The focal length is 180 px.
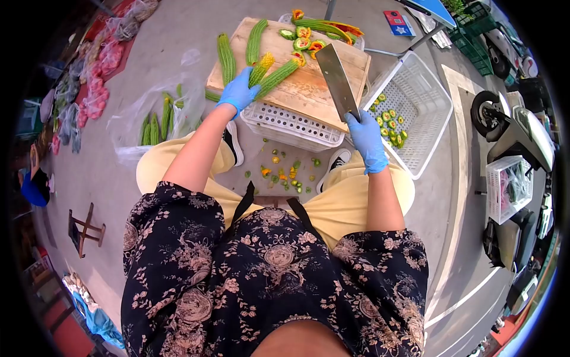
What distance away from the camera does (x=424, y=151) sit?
2.097ft

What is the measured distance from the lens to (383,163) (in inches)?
12.44

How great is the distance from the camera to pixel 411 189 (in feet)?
1.32

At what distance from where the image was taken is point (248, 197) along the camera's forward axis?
52.0 cm

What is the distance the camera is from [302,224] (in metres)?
0.42

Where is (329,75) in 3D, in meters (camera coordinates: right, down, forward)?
(0.090, -0.258, 0.344)

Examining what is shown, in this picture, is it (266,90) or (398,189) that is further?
(266,90)

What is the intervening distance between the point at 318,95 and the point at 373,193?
0.35m

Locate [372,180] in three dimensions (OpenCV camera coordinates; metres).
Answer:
(0.172, -0.022, 0.348)

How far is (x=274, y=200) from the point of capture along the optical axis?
0.89 metres

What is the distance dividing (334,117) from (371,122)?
0.745 ft

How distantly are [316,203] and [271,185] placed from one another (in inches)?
17.17

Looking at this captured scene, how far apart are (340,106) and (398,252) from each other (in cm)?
34.1

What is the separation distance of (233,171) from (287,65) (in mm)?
593

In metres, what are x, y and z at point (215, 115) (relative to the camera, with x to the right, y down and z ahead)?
(-0.141, -0.145, 0.310)

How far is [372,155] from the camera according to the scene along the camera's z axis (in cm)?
31.8

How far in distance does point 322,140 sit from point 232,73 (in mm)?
364

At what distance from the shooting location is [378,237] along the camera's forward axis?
0.32 m

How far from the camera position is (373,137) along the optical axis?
31.7 cm
